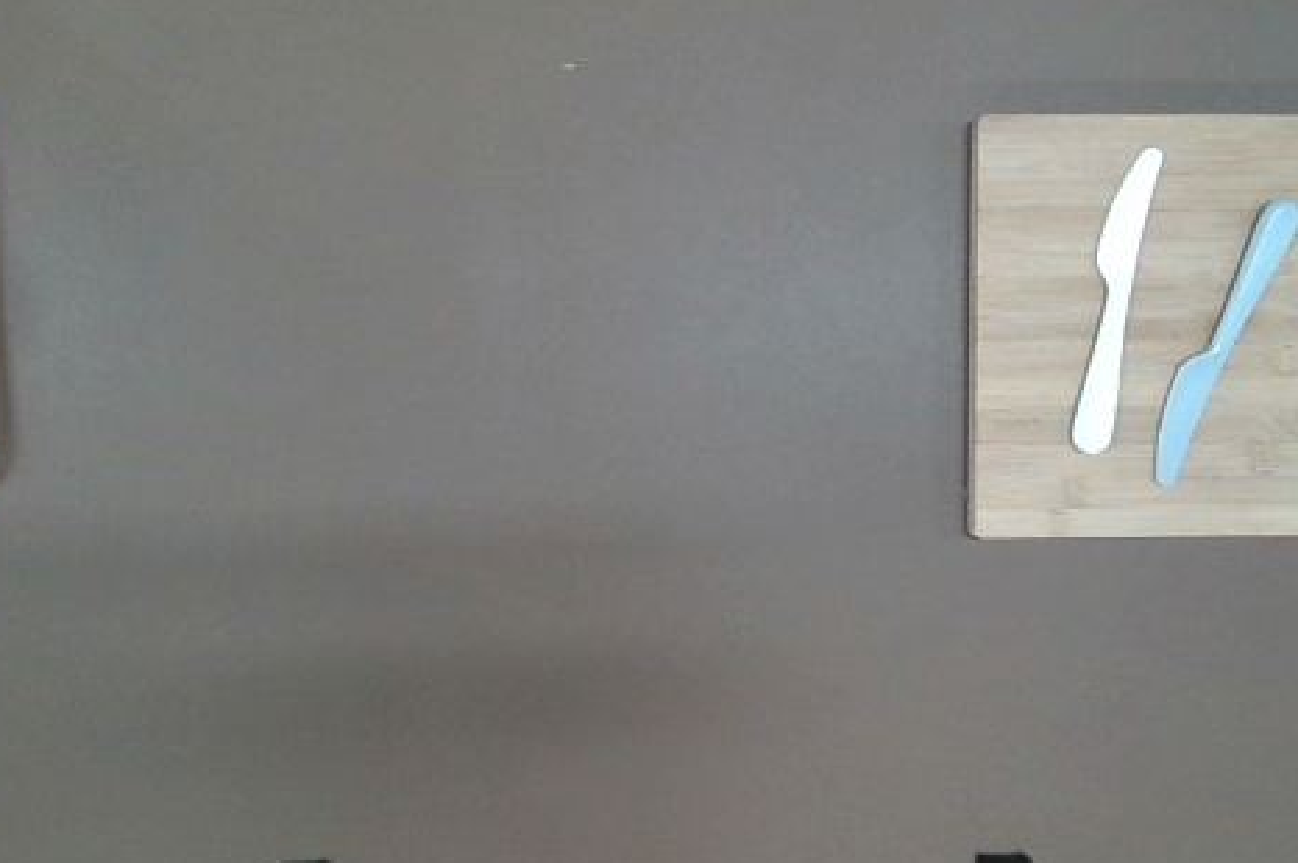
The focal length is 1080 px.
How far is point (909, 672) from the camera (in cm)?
63.7
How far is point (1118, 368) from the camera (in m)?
0.608
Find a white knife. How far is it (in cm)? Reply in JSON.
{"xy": [1121, 240], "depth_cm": 60.4}
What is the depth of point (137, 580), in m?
0.625
